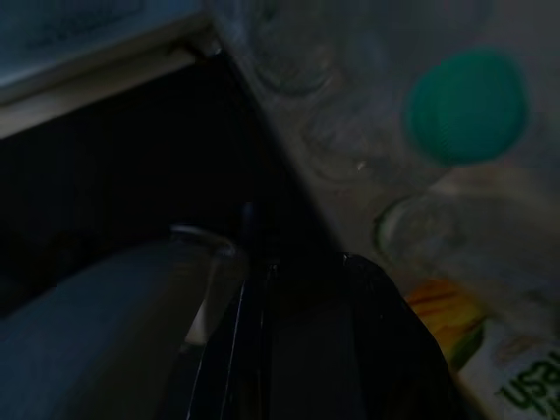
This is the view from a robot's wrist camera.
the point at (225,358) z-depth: 6.7 cm
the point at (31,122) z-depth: 62.8 cm
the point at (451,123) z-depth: 8.3 cm
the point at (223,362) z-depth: 6.6 cm
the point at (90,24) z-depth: 48.5 cm
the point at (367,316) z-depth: 7.8 cm
